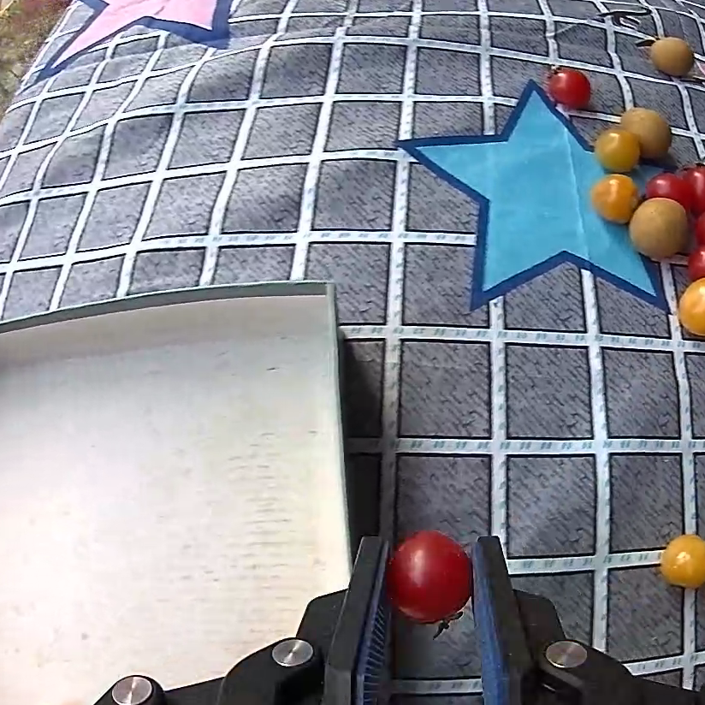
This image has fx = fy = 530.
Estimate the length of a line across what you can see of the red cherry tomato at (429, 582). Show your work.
Physical size ~ 2.2 cm
Edge pixels: (429, 530), (429, 624)
Size in the image = 624 - 530 = 94 px
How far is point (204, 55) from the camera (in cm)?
23.5
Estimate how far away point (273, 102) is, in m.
0.227
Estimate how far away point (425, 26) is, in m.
0.238
